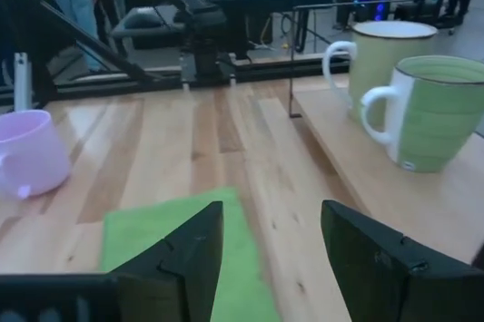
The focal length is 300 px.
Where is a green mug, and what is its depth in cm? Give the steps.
Pixel: (439, 110)
Edges: (395, 65), (467, 137)
Apparent span = sqrt((467 - 395)^2 + (137 - 65)^2) = 102 px
Real span: about 9.6 cm
Depth = focal length * real span / apparent span = 300 * 9.6 / 102 = 28.2 cm
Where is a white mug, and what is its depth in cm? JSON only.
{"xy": [387, 58], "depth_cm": 34.7}
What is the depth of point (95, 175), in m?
0.42
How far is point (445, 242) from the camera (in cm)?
24.2
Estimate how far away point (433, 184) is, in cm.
30.0
